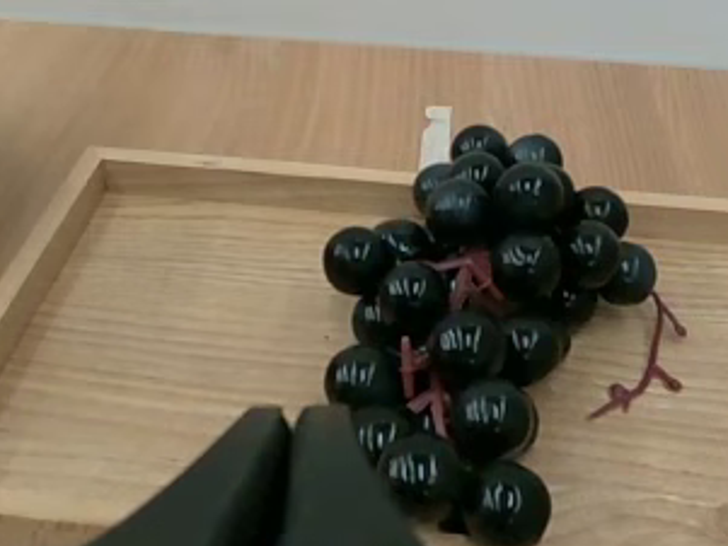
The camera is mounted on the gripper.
Along the viewing direction, how far away is the grapes seen at (477, 308)? Reply in plain English. Answer: From the lens, the grapes seen at (477, 308) is about 278 mm away.
How far does the spot at (477, 78) lie from the point of view of this shot? Reply in plain English. Answer: The camera is separated from the spot at (477, 78) by 449 mm.
Report the depth value at the spot at (518, 221). Reply in plain English. Answer: The depth of the spot at (518, 221) is 275 mm.
What's nearer the camera in this picture, the spot at (434, 281) or the spot at (460, 27)? Reply in plain English. Answer: In this photo, of the spot at (434, 281) and the spot at (460, 27), the one closer to the camera is the spot at (434, 281).
Find the depth of the spot at (141, 257). Reply in plain English. Answer: The distance between the lens and the spot at (141, 257) is 329 mm.
